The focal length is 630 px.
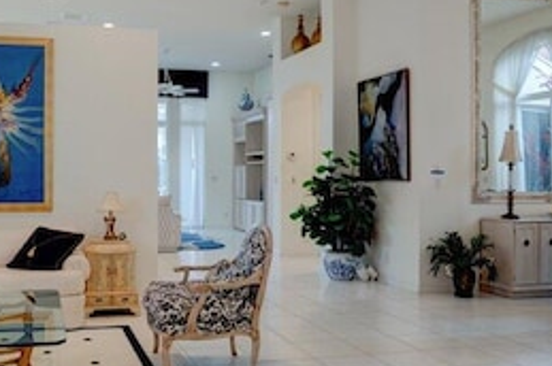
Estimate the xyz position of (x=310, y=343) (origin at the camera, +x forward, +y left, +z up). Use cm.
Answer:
(475, -22, -118)

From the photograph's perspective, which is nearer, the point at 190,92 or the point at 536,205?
the point at 536,205

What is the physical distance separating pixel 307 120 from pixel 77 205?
492 cm

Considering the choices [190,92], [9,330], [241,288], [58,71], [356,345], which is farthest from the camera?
[190,92]

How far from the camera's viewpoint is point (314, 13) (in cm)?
902

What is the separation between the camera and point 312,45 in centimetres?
849

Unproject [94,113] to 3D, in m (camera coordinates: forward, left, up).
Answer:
(5.76, 1.73, 0.66)

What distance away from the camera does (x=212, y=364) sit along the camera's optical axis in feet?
13.6

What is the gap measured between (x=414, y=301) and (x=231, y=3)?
14.7ft

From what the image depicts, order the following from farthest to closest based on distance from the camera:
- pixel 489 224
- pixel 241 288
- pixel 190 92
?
pixel 190 92, pixel 489 224, pixel 241 288

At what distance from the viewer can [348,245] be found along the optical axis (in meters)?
7.51

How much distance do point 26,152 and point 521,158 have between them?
16.5 feet

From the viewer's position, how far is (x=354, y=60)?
25.7ft

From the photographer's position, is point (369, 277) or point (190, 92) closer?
point (369, 277)

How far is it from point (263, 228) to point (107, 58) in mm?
2832

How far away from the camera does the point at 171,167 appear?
13310mm

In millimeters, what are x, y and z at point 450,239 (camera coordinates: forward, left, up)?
(6625, -1680, -557)

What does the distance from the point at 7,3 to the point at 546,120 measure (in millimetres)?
6643

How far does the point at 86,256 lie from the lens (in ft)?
17.7

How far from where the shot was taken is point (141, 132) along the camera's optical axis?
19.3 ft

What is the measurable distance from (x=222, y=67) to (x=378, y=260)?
7.01 meters

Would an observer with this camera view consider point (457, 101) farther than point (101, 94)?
Yes

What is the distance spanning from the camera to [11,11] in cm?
829
